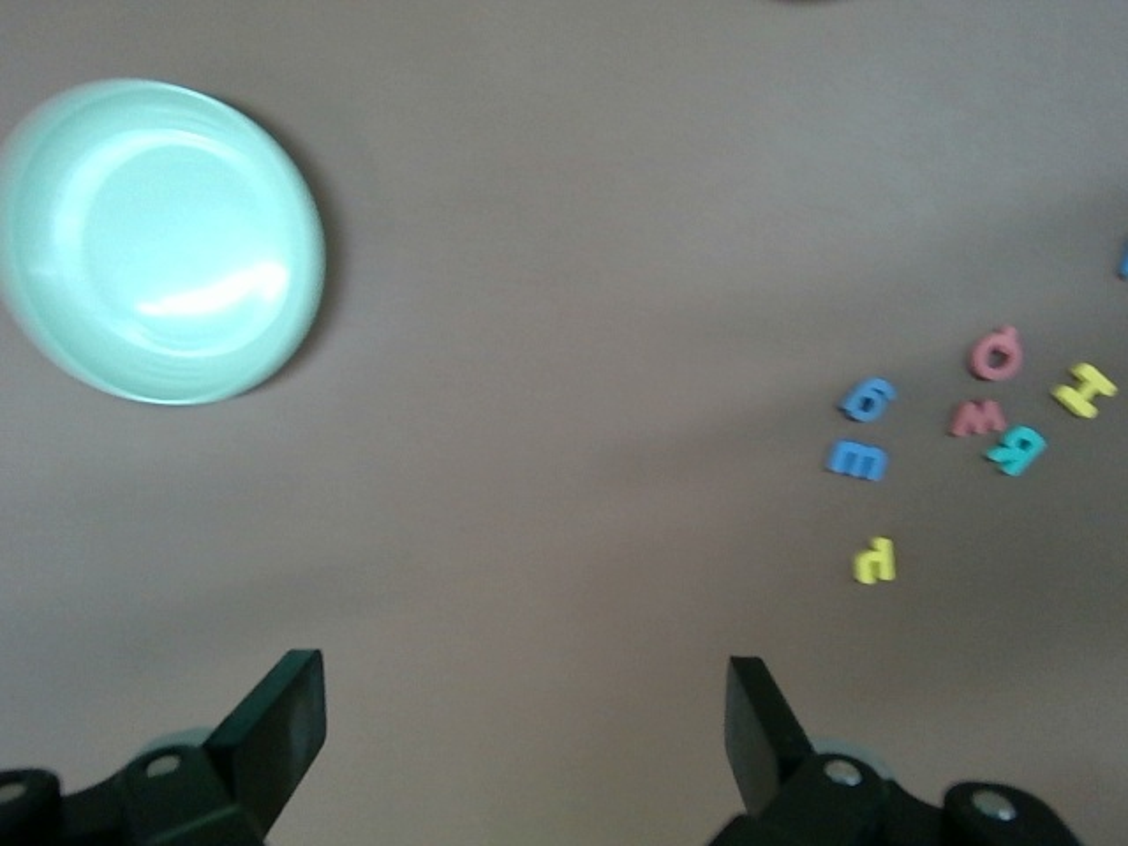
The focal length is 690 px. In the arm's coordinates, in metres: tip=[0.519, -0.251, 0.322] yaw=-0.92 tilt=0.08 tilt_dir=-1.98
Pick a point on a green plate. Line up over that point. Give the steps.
Green plate: pixel (163, 245)
Spot straight below the gripper: (537, 445)
Gap right in the image ≈ -0.244 m
Gap up in the image ≈ 0.143 m
Image right, in the arm's axes = (cos(yaw), sin(yaw)) = (cos(-0.92), sin(-0.92)) = (0.606, -0.796)
Image up, in the arm's axes = (-sin(yaw), cos(yaw)) = (0.796, 0.606)
Move = gap right × image right + gap up × image up = -0.244 × (0.606, -0.796) + 0.143 × (0.796, 0.606) = (-0.034, 0.281) m
New position = tip + move = (0.519, -0.251) + (-0.034, 0.281) = (0.485, 0.030) m
Length of the move = √((-0.034)² + 0.281²) = 0.283 m
Lined up already (within 0.02 m)? 0.283 ≥ 0.02, so no
